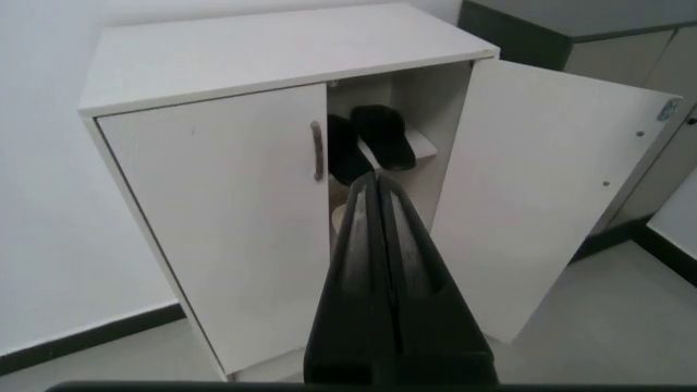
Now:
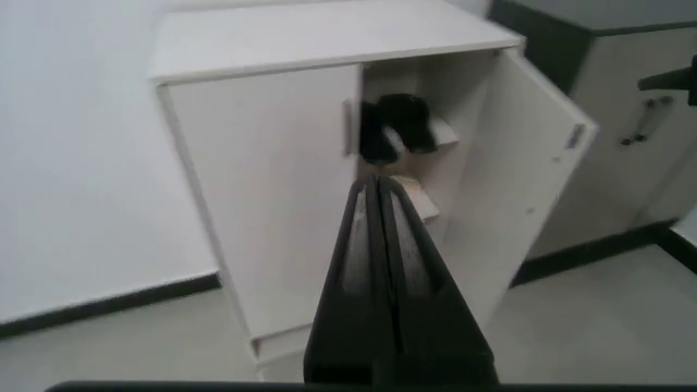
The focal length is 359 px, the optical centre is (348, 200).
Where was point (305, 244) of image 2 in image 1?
[279, 273]
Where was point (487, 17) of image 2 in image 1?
[459, 26]
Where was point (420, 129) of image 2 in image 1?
[397, 143]
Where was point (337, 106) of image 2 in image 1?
[304, 128]
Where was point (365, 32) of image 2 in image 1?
[331, 46]
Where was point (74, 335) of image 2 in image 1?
[30, 378]
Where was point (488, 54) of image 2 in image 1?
[463, 65]
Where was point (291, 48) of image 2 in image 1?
[248, 68]
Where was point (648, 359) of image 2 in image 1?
[632, 358]
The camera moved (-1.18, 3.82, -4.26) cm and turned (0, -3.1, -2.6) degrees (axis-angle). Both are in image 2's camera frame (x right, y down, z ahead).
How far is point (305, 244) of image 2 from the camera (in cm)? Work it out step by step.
In image 1: (279, 273)
Lens distortion: small
Corrected for the turn = (279, 273) rotated by (0, 3.1, 2.6) degrees = (296, 270)
Disparity in y = 270 - 244 = 26 px
Pixels from centre = 270 - 200 = 70 px
Depth = (focal length * move down - pixels from centre * move ahead) / disparity = (359 * 3.82 - 70 * (-4.26)) / 26 = (1371.38 - (-298.2)) / 26 = 1669.58 / 26 = 64.2 cm
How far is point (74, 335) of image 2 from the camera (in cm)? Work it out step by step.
In image 1: (30, 378)
Lens distortion: small
Corrected for the turn = (30, 378) rotated by (0, 3.1, 2.6) degrees = (56, 356)
Disparity in y = 356 - 335 = 21 px
Pixels from centre = 356 - 200 = 156 px
Depth = (focal length * move down - pixels from centre * move ahead) / disparity = (359 * 3.82 - 156 * (-4.26)) / 21 = (1371.38 - (-664.56)) / 21 = 2035.94 / 21 = 96.9 cm
